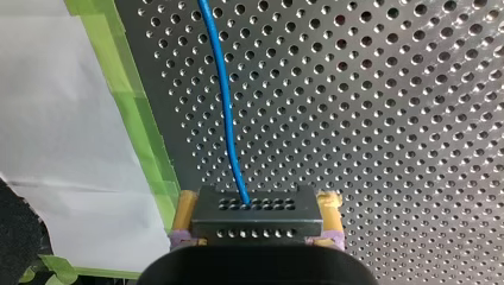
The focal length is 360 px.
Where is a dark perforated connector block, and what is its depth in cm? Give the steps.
Position in the image: (256, 220)
Edges: (193, 214), (320, 216)
Size in pixels = sqrt((320 - 193)^2 + (216 - 214)^2) = 127 px
True size ≈ 3.9 cm
Distance = focal length * true size / size in pixels = 360 * 3.9 / 127 = 11.1 cm
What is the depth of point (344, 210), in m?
0.42
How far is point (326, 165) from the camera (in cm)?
38.7
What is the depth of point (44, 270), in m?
0.69
